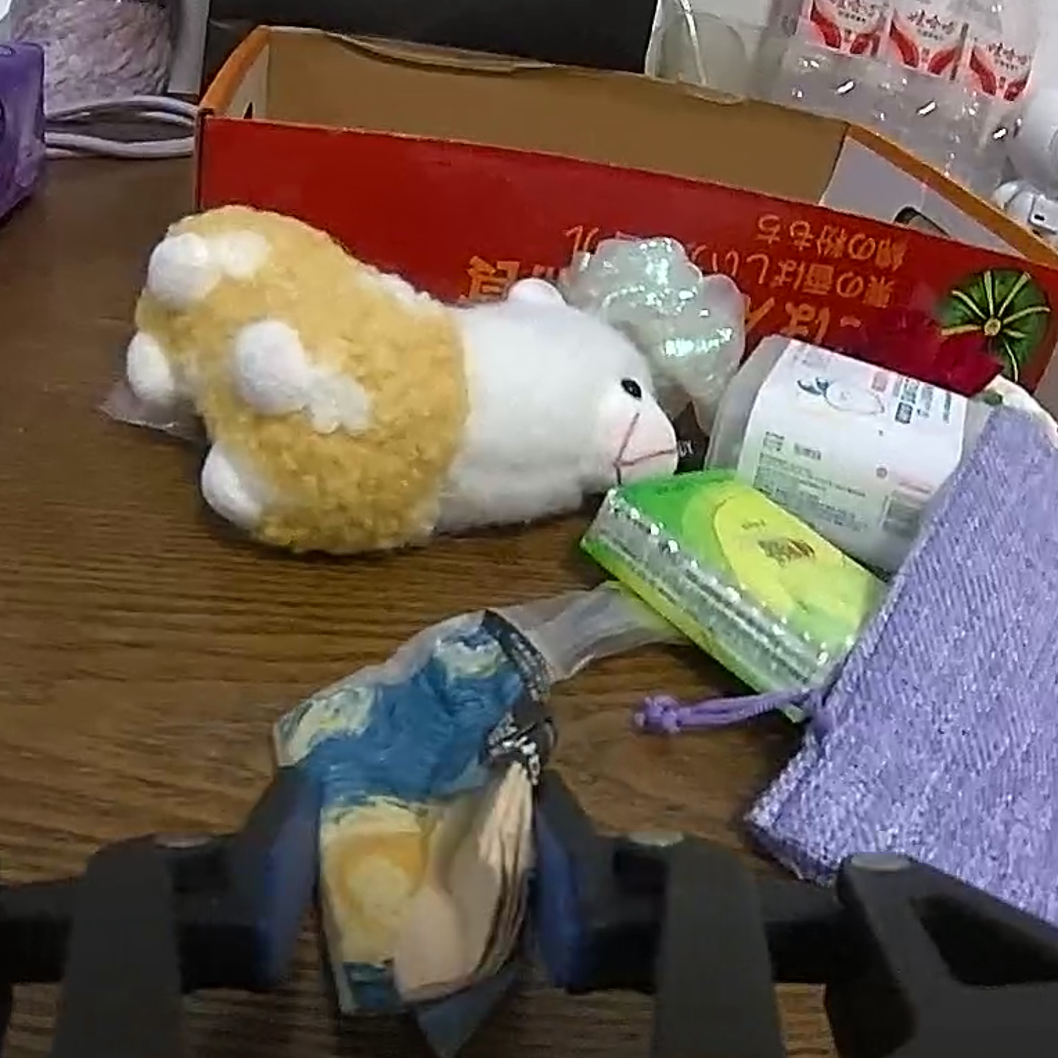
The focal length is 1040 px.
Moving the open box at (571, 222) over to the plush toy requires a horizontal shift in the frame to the left.
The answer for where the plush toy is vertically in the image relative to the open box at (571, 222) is down.
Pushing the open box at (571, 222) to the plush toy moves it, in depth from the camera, closer
